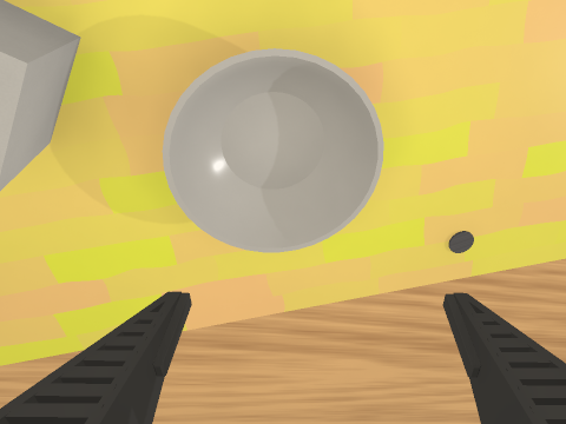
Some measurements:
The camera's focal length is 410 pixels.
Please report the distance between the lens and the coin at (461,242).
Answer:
It's roughly 281 mm from the lens.
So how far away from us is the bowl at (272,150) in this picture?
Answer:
The depth is 231 mm.
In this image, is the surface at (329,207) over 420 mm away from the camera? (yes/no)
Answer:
no
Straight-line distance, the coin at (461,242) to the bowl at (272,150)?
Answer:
151 mm or so.
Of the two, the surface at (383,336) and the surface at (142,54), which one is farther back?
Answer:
The surface at (383,336) is further.
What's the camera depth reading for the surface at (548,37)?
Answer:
215 mm or so.
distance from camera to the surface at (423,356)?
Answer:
347 mm or so.
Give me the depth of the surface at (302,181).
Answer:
Around 242 mm.
